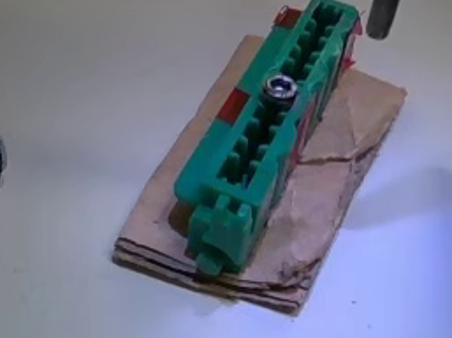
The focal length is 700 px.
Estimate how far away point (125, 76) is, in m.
0.119
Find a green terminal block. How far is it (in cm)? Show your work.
Location: (233, 178)
Opposite edges: (220, 111), (299, 152)
Apparent span = √((299 - 220)² + (152 - 111)²) = 89 px
True span ≈ 1.3 cm
Depth = focal length · true span / apparent span = 700 · 1.3 / 89 = 10.2 cm
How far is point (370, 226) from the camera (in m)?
0.101
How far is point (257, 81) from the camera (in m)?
0.104
